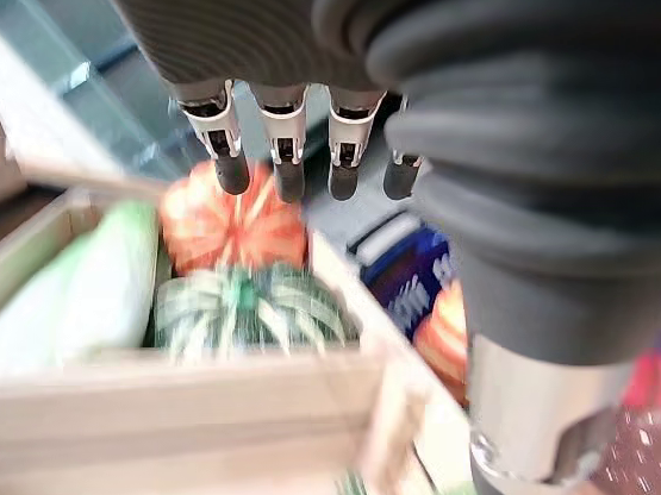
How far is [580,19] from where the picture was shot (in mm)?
42

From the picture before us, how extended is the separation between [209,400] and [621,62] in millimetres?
302

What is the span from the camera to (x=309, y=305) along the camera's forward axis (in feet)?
1.131

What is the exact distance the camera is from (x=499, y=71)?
0.049 m

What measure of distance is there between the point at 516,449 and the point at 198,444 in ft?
0.965

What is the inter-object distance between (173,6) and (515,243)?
0.226 feet

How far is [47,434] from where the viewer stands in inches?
10.04

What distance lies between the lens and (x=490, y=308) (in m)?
0.061

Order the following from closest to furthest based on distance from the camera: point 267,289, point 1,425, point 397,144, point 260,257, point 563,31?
point 563,31
point 397,144
point 1,425
point 267,289
point 260,257

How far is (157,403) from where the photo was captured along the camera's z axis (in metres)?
0.268

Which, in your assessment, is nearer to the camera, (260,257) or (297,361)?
(297,361)

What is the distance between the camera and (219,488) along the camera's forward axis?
27.9cm

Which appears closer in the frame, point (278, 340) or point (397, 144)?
point (397, 144)

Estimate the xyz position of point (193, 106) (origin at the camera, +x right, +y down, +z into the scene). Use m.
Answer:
(-0.042, -0.043, 0.117)

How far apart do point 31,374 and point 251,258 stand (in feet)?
0.952

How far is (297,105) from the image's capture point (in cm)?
13.8

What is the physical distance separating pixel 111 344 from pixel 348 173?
0.255 meters

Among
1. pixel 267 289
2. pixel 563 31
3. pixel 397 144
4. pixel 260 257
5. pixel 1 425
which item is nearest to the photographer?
pixel 563 31

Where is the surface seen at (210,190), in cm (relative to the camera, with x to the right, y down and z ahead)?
(-17.5, -8.1, 54.3)

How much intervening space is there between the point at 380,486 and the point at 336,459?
0.140 feet

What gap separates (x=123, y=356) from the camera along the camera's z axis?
1.007 feet

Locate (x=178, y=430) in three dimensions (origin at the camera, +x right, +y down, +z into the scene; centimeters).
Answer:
(-12.1, 14.5, 28.4)
